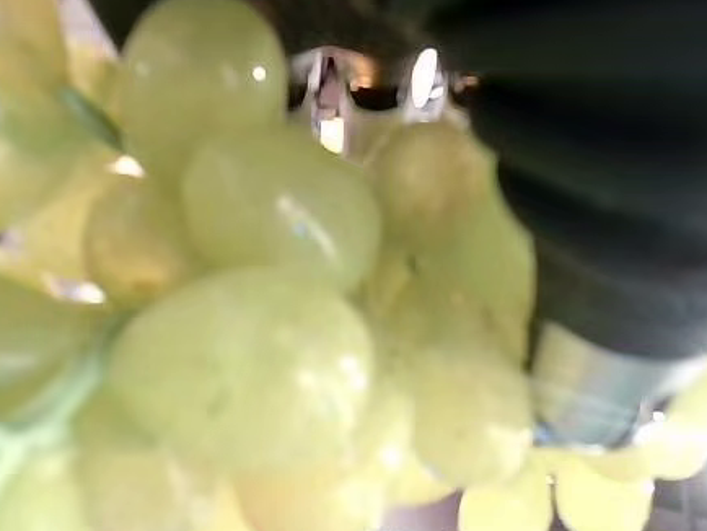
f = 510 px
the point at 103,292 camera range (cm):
7.5
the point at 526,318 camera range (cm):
8.2
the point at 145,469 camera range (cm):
6.7
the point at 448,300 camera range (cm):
9.2
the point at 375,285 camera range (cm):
9.4
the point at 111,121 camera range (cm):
7.7
